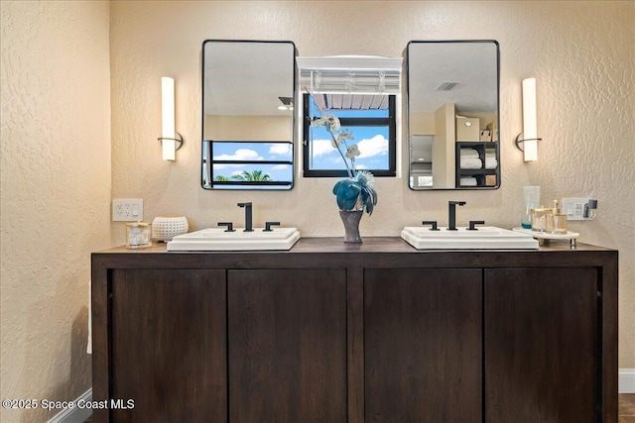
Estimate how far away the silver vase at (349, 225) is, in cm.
153.1
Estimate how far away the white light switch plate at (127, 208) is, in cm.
176.4
